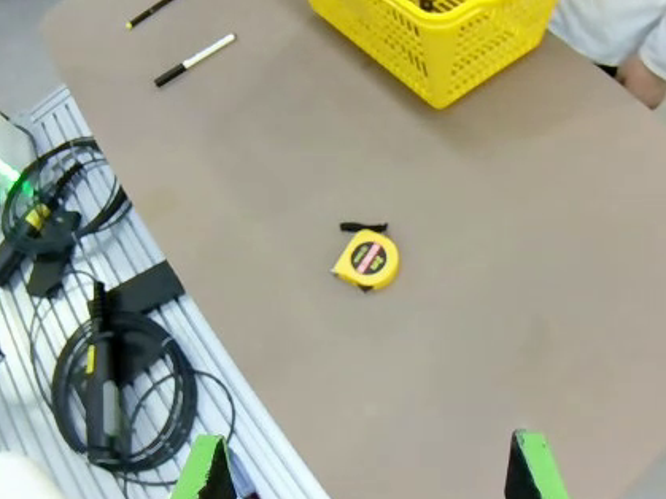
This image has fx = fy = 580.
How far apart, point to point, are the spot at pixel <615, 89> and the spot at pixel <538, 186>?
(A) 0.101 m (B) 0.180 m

(B)

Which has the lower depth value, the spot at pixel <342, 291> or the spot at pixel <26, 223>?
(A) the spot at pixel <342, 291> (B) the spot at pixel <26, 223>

(A)

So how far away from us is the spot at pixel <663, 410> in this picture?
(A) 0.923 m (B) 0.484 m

(B)

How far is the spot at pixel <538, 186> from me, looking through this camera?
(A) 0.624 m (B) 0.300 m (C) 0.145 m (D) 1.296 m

(A)

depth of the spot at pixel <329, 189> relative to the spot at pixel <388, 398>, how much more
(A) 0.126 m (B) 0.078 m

(A)

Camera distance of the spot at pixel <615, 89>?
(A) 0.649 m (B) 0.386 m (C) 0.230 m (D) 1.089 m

(A)

